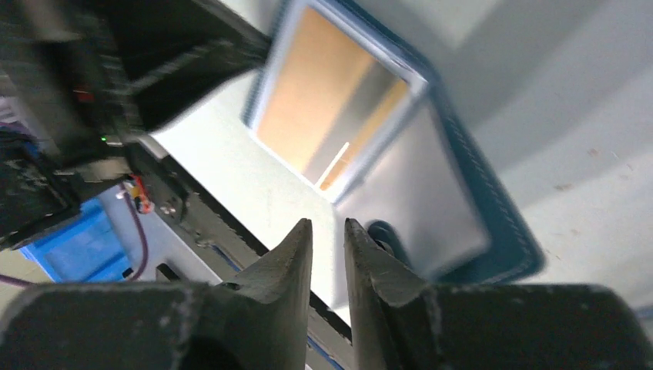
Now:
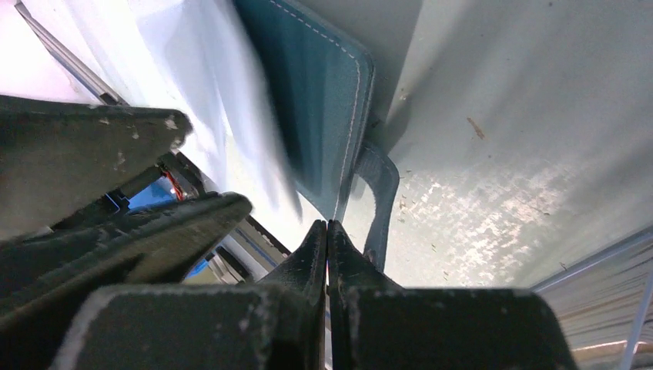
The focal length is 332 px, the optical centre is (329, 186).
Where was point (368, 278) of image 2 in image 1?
on the gripper
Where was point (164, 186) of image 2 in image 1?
[114, 190]
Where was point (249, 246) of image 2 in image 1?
[228, 269]
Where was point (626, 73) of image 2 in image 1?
out of view
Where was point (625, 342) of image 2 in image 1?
out of view
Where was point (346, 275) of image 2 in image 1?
on the gripper
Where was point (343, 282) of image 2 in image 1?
on the gripper
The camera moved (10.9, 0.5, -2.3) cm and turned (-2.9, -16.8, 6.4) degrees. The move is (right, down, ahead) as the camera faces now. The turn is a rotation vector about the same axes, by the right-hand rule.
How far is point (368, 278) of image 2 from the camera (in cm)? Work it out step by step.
Same point in image 1: it moves with the camera, so can't triangulate
Estimated depth: about 8.2 cm
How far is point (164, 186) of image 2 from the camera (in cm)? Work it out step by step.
Same point in image 1: (114, 190)
Lens distortion: small
With the camera's turn undone = (114, 190) rotated by (2.9, 16.8, -6.4) degrees = (234, 190)
Disparity in x = 234 - 164 = 70 px
Pixels from centre = 234 - 329 = -95 px
Depth = (focal length * move right - pixels from centre * move ahead) / disparity = (332 * 10.9 - (-95) * (-2.3)) / 70 = (3618.8 - 218.5) / 70 = 3400.3 / 70 = 48.6 cm
